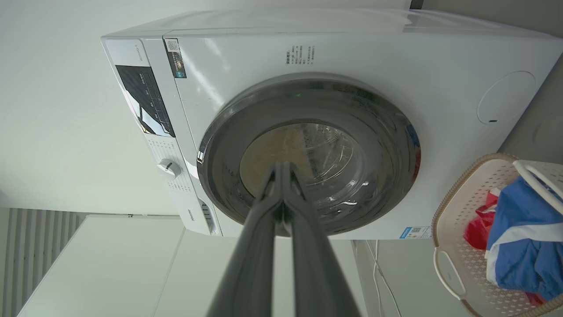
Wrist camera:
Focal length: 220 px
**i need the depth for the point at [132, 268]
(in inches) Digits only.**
53.8

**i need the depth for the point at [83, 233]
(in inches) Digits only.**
62.6

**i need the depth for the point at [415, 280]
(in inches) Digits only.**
33.9

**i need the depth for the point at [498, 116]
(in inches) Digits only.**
16.7

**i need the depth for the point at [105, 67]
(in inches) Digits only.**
38.3

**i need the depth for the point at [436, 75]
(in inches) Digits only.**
14.8

